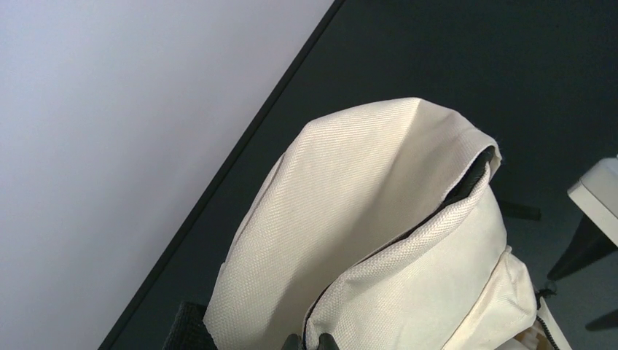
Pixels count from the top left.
<question>How far into the scene is the student bag at pixel <379, 219>, counting from the camera? No need to be exact.</question>
<answer>17 centimeters</answer>
